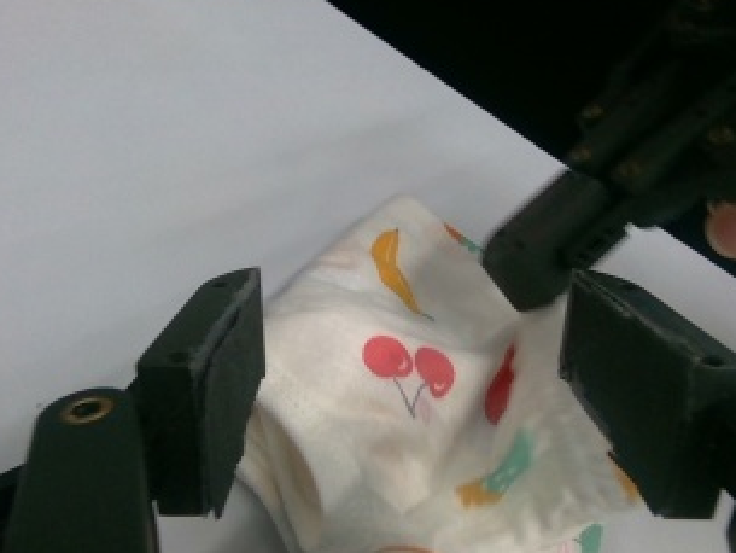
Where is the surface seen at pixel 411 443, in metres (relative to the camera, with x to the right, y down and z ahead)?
(0.011, 0.043, 0.135)

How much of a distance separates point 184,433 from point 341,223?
0.178m

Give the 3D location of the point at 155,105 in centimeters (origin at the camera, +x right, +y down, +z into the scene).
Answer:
(-10.2, -8.3, 25.1)

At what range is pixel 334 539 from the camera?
119 millimetres

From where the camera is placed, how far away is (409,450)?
0.438 ft

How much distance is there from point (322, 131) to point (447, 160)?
0.280 feet

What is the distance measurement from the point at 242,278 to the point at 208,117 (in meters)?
0.194

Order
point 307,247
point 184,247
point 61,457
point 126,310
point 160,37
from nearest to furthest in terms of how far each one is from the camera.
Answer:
point 61,457 < point 126,310 < point 184,247 < point 307,247 < point 160,37

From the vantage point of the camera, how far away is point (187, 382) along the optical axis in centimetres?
6.6

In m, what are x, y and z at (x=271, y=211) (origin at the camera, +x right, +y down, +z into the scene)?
(-0.041, -0.028, 0.225)

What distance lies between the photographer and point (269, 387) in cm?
11.4

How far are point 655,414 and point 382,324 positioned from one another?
9.1cm

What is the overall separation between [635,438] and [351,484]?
0.214ft

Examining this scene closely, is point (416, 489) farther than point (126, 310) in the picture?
No

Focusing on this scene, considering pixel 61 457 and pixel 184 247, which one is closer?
pixel 61 457

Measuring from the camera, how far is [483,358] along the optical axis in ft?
0.556

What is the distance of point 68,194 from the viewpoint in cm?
18.7

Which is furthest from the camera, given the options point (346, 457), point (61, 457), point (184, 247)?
point (184, 247)

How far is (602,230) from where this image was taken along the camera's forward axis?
0.482 ft

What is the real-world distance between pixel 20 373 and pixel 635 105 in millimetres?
190

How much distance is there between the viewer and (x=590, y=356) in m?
0.094

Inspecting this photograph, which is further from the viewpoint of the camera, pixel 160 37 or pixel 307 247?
pixel 160 37

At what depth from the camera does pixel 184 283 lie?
0.583ft
